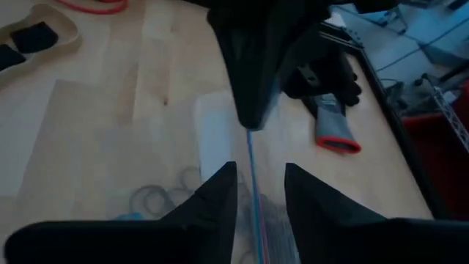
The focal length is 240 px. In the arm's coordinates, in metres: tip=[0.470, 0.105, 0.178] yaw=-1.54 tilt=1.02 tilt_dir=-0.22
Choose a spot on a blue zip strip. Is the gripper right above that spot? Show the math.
Blue zip strip: at (250, 138)
Where the gripper would land: (182, 243)
Offset right in the picture ≈ 0.078 m
Offset up in the picture ≈ 0.145 m
Picture right, in the arm's axes = (cos(yaw), sin(yaw)) = (cos(-1.54), sin(-1.54)) = (0.031, -1.000)
Picture up, in the arm's axes = (-sin(yaw), cos(yaw)) = (1.000, 0.031)
Move = offset right × picture right + offset up × picture up = 0.078 × (0.031, -1.000) + 0.145 × (1.000, 0.031) = (0.147, -0.074) m
Goal = tip + move = (0.470, 0.105) + (0.147, -0.074) = (0.617, 0.031) m
Length of the move = √(0.147² + (-0.074)²) = 0.165 m
Lined up (within 0.02 m)? 0.165 ≥ 0.02, so no
